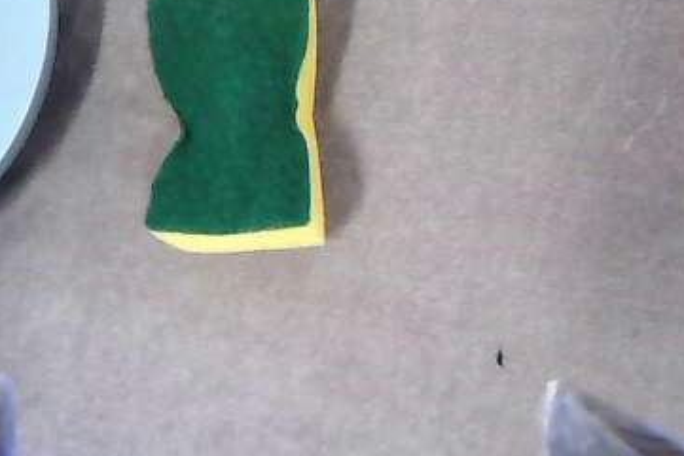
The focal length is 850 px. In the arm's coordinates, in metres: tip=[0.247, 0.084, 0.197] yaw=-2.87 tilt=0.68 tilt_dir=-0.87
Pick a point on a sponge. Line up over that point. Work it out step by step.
Sponge: pixel (234, 40)
Spot straight below the gripper: (443, 431)
Gap right in the image ≈ -0.069 m
Gap up in the image ≈ 0.144 m
Image right, in the arm's axes = (cos(yaw), sin(yaw)) = (cos(-2.87), sin(-2.87)) = (-0.963, -0.268)
Image up, in the arm's axes = (-sin(yaw), cos(yaw)) = (0.268, -0.963)
Move = gap right * image right + gap up * image up = -0.069 * (-0.963, -0.268) + 0.144 * (0.268, -0.963) = (0.105, -0.120) m
Goal = tip + move = (0.247, 0.084) + (0.105, -0.120) = (0.352, -0.036) m
Length of the move = sqrt(0.105^2 + (-0.120)^2) = 0.159 m
Lined up already (within 0.02 m)? 0.159 >= 0.02, so no
